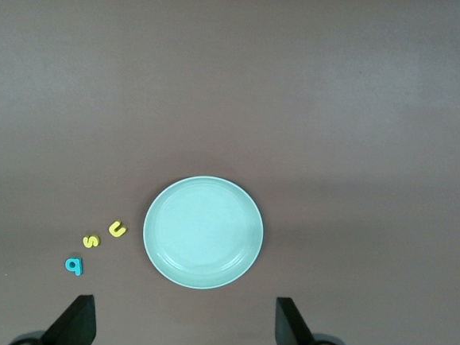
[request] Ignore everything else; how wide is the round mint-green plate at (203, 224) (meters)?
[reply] 0.198 m.
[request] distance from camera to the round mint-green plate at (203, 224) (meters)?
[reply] 0.527 m.
